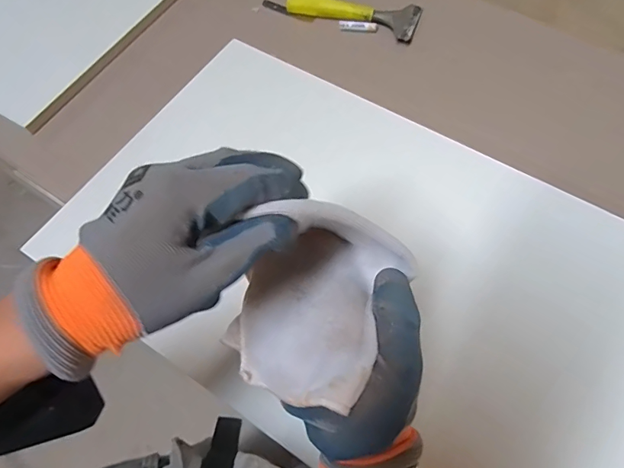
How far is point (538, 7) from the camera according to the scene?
2160mm

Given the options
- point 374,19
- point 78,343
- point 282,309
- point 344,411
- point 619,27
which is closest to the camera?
point 78,343

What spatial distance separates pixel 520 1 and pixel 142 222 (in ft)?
8.396

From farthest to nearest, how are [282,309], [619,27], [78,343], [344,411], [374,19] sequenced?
[619,27]
[374,19]
[282,309]
[344,411]
[78,343]

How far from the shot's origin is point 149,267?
197 millimetres

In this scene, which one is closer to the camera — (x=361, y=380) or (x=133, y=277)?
(x=133, y=277)

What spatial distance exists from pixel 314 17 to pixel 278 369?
610 mm

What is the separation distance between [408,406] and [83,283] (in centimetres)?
20.0

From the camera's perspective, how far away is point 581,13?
2098 millimetres

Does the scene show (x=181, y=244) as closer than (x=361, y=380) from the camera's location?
Yes

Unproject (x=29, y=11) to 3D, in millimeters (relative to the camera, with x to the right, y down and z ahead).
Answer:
(-620, -487, 952)

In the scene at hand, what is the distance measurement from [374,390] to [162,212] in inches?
6.66

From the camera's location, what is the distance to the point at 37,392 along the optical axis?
0.233 meters

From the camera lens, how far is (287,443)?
425 millimetres

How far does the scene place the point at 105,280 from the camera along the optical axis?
0.192m

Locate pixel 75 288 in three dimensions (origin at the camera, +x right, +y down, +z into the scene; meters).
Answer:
(-0.103, 0.024, 0.190)

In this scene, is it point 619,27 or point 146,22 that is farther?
point 619,27

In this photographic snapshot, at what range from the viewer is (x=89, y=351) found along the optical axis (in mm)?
195

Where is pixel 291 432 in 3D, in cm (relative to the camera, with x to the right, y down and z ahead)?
(-2.1, 19.6, 42.8)

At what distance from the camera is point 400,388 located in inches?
10.73

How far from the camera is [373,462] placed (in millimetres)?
272

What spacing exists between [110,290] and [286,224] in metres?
0.092

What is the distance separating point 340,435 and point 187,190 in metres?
0.183
